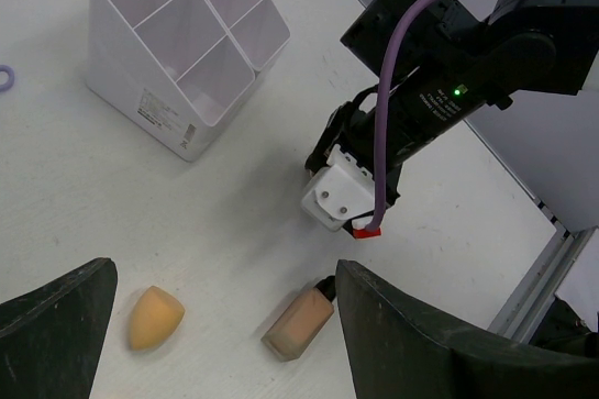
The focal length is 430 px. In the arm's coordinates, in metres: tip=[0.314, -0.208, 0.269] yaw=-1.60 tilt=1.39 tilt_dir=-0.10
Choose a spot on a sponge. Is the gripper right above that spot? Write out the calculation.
Sponge: pixel (157, 312)
Going straight down, the gripper lands at: (123, 375)
Gap right in the picture ≈ 0.017 m
Gap up in the picture ≈ 0.045 m
Picture right, in the arm's axes = (cos(yaw), sin(yaw)) = (cos(-1.60), sin(-1.60)) = (-0.029, -1.000)
Picture up, in the arm's axes = (-sin(yaw), cos(yaw)) = (1.000, -0.029)
Move = gap right × picture right + gap up × picture up = 0.017 × (-0.029, -1.000) + 0.045 × (1.000, -0.029) = (0.045, -0.018) m
Goal = tip + move = (0.314, -0.208) + (0.045, -0.018) = (0.359, -0.226) m
Distance to move = √(0.045² + (-0.018)²) = 0.048 m
Lined up (within 0.02 m)? 0.048 ≥ 0.02, so no
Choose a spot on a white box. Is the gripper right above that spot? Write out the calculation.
White box: pixel (182, 45)
Going straight down, the gripper lands at: (123, 375)
Gap right in the picture ≈ 0.008 m
Gap up in the picture ≈ 0.327 m
Picture right, in the arm's axes = (cos(yaw), sin(yaw)) = (cos(-1.60), sin(-1.60)) = (-0.029, -1.000)
Picture up, in the arm's axes = (-sin(yaw), cos(yaw)) = (1.000, -0.029)
Move = gap right × picture right + gap up × picture up = 0.008 × (-0.029, -1.000) + 0.327 × (1.000, -0.029) = (0.327, -0.017) m
Goal = tip + move = (0.314, -0.208) + (0.327, -0.017) = (0.641, -0.225) m
Distance to move = √(0.327² + (-0.017)²) = 0.327 m
Lined up (within 0.02 m)? 0.327 ≥ 0.02, so no
